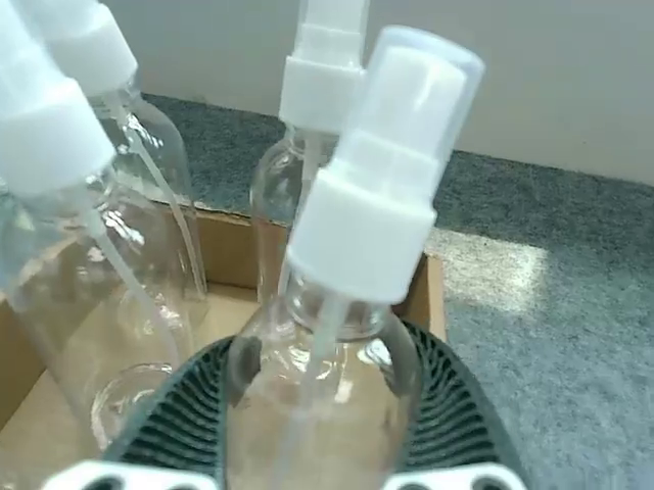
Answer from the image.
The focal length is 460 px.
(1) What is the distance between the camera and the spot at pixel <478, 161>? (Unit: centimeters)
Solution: 33.6 cm
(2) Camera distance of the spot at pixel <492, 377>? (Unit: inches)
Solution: 7.8 in
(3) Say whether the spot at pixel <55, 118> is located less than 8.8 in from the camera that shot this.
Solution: Yes
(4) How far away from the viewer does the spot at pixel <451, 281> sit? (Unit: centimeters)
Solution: 24.0 cm
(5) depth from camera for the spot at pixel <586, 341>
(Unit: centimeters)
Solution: 21.8 cm
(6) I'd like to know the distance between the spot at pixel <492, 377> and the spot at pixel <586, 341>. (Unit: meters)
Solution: 0.056 m
